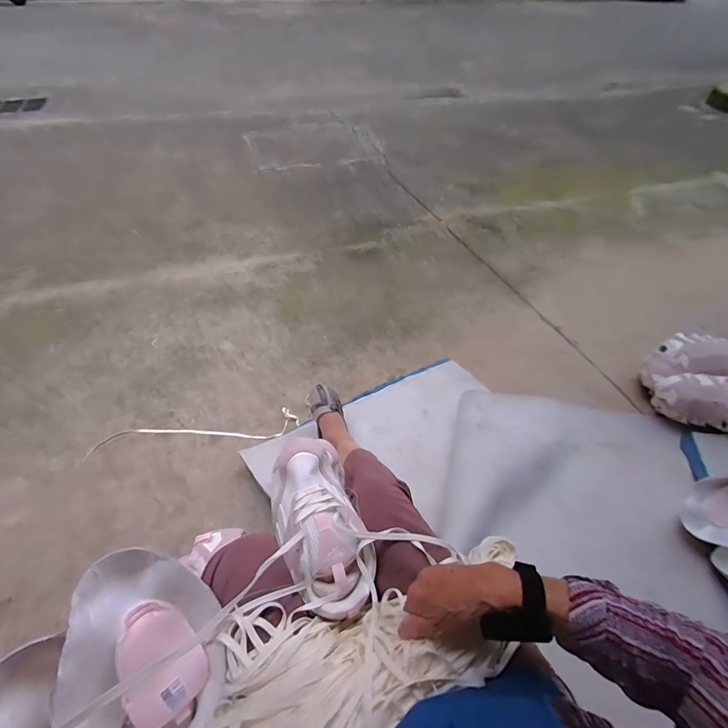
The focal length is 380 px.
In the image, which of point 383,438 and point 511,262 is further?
point 511,262

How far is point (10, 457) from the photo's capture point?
1075 mm

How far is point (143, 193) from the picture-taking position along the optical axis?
2255 millimetres

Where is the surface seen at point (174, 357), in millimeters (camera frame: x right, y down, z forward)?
(-663, -21, 1316)

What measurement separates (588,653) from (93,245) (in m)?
2.298

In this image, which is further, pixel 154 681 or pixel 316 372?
pixel 316 372

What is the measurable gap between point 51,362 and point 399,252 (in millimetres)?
1519

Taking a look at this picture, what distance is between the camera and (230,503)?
95.7 centimetres

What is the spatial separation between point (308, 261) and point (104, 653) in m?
1.590

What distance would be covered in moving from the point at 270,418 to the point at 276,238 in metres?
1.166

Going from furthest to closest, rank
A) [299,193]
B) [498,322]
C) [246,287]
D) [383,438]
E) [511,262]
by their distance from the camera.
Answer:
[299,193] > [511,262] > [246,287] > [498,322] > [383,438]

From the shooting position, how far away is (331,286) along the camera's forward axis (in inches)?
67.02

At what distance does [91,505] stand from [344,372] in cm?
77.4

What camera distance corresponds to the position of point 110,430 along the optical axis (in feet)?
3.671

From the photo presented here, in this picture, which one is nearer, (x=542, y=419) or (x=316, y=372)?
(x=542, y=419)

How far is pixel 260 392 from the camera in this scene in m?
1.233

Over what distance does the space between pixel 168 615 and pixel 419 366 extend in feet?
3.239

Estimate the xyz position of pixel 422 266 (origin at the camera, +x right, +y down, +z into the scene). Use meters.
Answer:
(0.286, -0.480, 1.851)

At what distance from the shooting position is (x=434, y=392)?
116.6cm

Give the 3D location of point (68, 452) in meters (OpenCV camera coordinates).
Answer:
(-0.841, 0.254, 1.074)

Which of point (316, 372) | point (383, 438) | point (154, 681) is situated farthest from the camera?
point (316, 372)

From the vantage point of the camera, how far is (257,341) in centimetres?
140.6

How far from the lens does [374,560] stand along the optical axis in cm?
52.8
